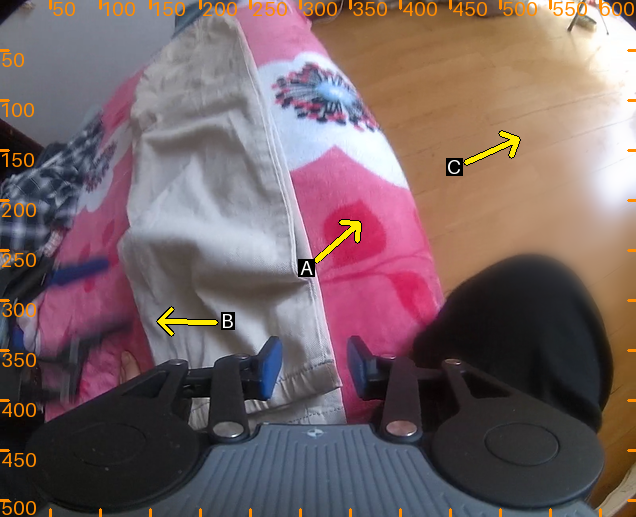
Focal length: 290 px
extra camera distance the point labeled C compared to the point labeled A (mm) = 416
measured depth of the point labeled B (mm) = 251
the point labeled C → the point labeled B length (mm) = 934
